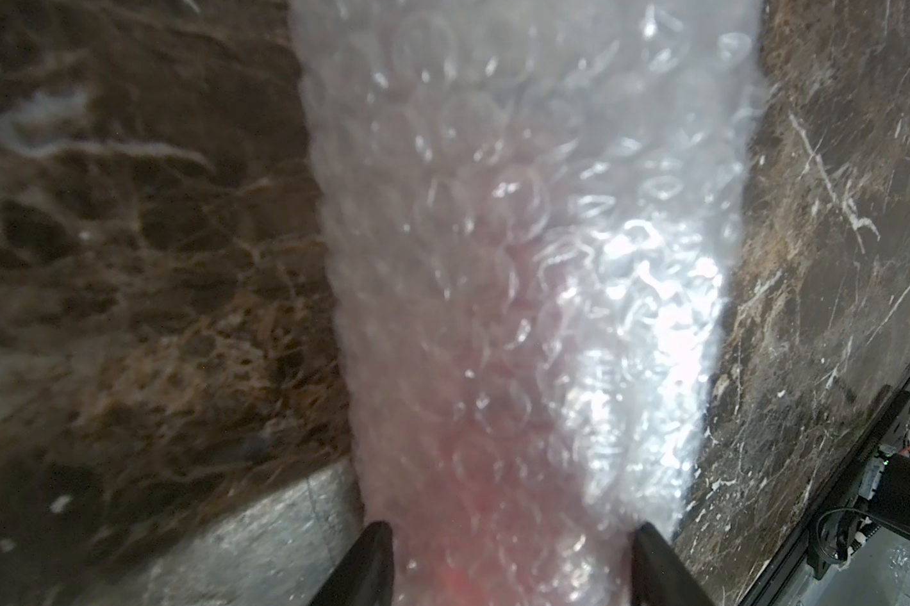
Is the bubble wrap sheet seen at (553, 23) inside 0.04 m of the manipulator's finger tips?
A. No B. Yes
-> A.
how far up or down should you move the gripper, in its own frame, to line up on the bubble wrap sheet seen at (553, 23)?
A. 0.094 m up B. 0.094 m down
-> A.
